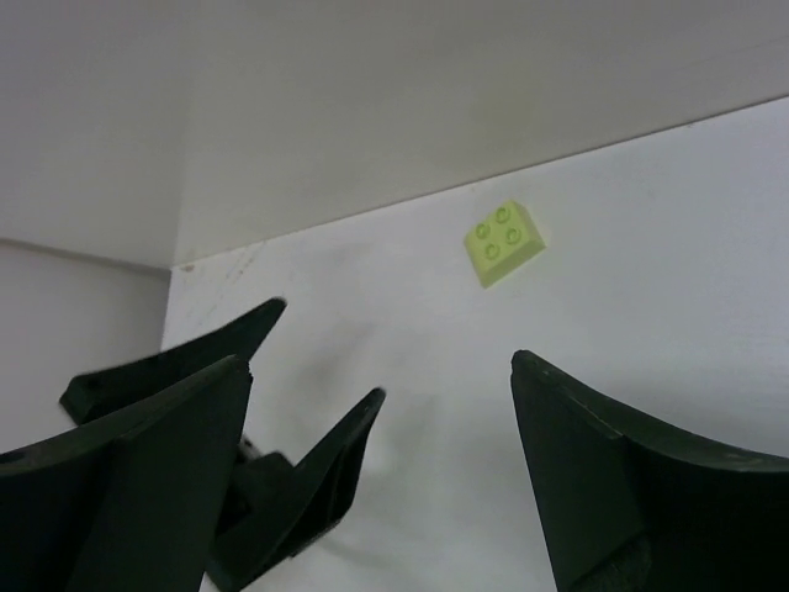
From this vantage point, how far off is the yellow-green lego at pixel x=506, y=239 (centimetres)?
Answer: Close to 28.3 centimetres.
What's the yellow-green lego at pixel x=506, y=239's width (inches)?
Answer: It's about 1.7 inches across.
